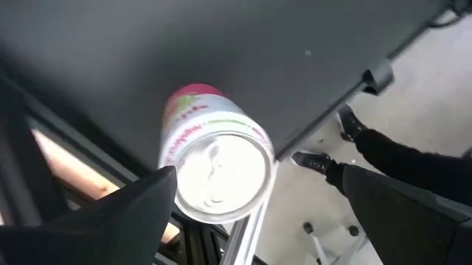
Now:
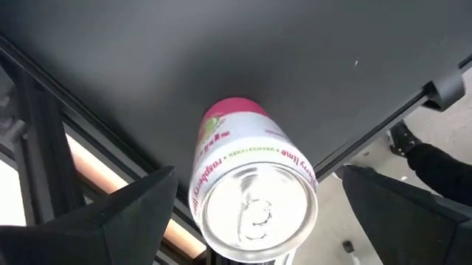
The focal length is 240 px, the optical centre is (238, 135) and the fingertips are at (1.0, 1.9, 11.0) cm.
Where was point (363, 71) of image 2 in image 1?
[311, 61]
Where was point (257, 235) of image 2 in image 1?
[220, 199]
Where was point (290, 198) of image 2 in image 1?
[251, 164]
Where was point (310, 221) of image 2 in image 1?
[268, 185]
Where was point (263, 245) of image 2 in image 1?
[226, 209]
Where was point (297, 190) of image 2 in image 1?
[257, 156]
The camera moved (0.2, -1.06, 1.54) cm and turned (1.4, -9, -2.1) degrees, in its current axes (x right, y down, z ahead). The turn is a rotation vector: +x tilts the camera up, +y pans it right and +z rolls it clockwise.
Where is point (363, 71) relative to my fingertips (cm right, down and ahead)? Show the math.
Match in image 1: (311, 61)
Lens distortion: small
Corrected for the turn = (311, 61) rotated by (-1.4, 9, 2.1) degrees = (357, 66)
Disparity in x = 357 − 363 = -6 px, too small to triangulate
Depth ≈ 22.0 cm
Right of the camera ≈ 11.7 cm
Down from the camera ≈ -5.9 cm
From the fingertips = (right, down, depth) − fingertips = (11.7, -5.9, 22.0) − (1.0, 1.9, 11.0) = (10.7, -7.8, 11.0) cm
Between the fingers? no
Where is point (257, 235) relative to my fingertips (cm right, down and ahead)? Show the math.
Match in image 1: (220, 199)
Lens distortion: small
Corrected for the turn = (220, 199) rotated by (-1.4, 9, 2.1) degrees = (255, 205)
Disparity in y = 205 − 235 = -30 px
Pixels from centre = 205 − 135 = 70 px
Depth = (focal length × move down − pixels from centre × move ahead) / disparity = (240 × (-1.06) − 70 × 1.54) / (-30) = (-254.4 − 107.8) / (-30) = -362.2 / (-30) = 12.1 cm
Right of the camera = (x − centre x) × depth / focal length = (257 − 238) × 12.1 / 240 = 1.0 cm
Down from the camera = (y − centre y) × depth / focal length = (235 − 135) × 12.1 / 240 = 5.0 cm
From the fingertips = (right, down, depth) − fingertips = (1.0, 5.0, 12.1) − (1.0, 1.9, 11.0) = (0.0, 3.1, 1.1) cm
Between the fingers? no
